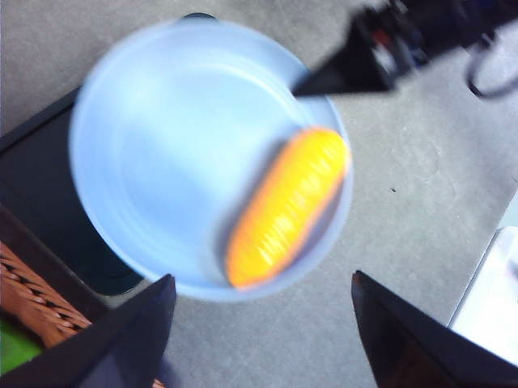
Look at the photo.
Input: Figure out the distance from the fingertips to the plate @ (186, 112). Measure in m.
Output: 0.191 metres
